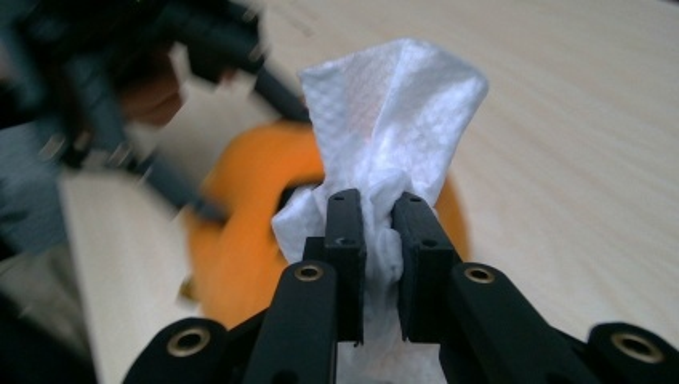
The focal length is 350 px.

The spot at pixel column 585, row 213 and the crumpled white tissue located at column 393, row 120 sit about 181 mm from each other.
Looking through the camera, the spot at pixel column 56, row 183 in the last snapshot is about 1134 mm away.
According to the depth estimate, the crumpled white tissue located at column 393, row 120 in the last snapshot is 111 mm from the camera.
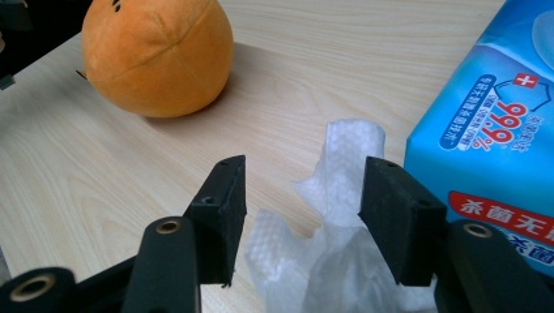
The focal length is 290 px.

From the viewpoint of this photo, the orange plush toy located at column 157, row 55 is 197 mm away.
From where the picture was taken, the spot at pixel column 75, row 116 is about 329 mm away.
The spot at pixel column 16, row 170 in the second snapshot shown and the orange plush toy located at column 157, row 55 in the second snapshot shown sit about 225 mm from each other.
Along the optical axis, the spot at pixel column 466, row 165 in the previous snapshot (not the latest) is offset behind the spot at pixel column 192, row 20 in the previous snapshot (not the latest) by 95 mm.
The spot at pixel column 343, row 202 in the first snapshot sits 91 mm from the camera.
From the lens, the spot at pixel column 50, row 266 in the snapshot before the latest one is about 322 mm away.
